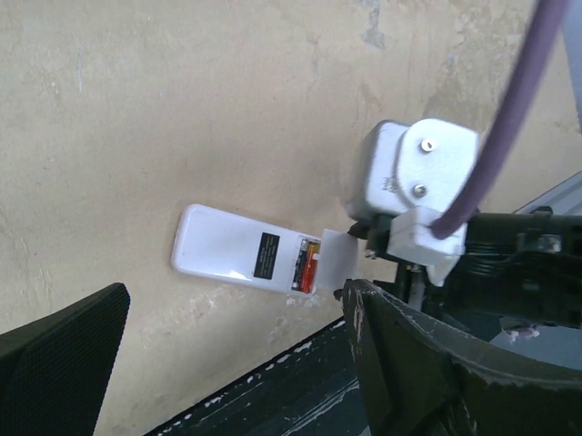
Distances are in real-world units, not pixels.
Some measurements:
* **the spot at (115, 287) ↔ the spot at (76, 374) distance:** 0.03 m
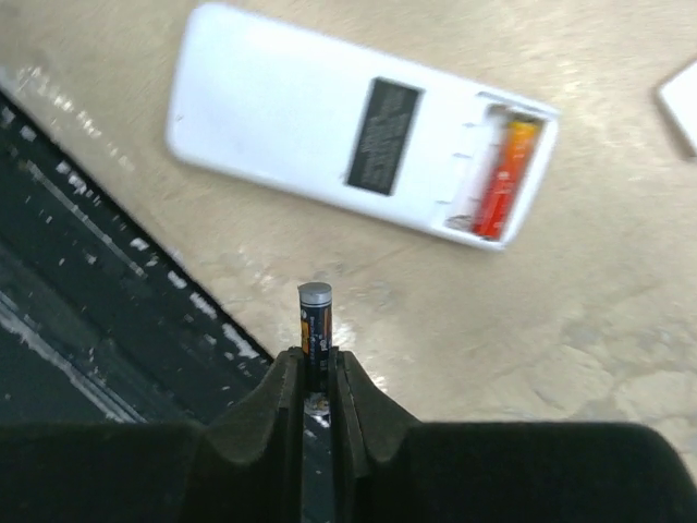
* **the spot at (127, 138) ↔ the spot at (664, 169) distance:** 0.21 m
